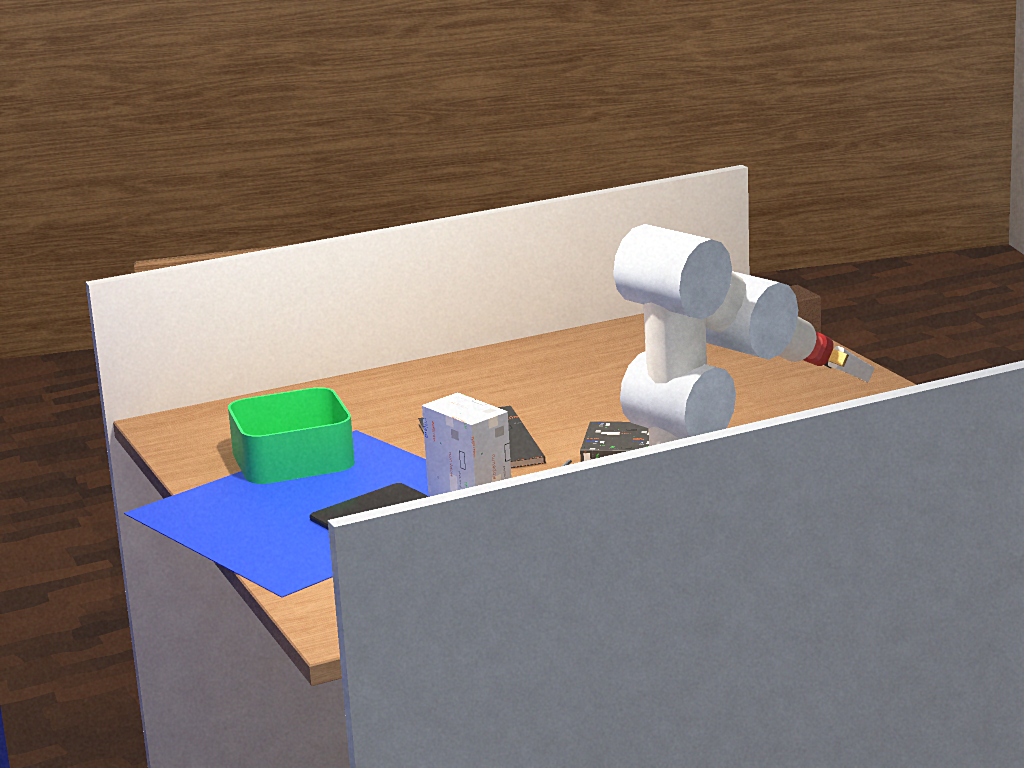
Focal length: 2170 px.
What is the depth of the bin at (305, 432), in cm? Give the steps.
Actual size ≈ 16.9 cm
Opposite edges: (232, 444), (351, 425)
Size in the image = √((351 - 232)² + (444 - 425)²) = 121 px
Depth = focal length · actual size / size in the image = 2170 · 16.9 / 121 = 303.1 cm
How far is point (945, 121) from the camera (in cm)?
651.7
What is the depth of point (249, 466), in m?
3.01
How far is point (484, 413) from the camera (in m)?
2.77
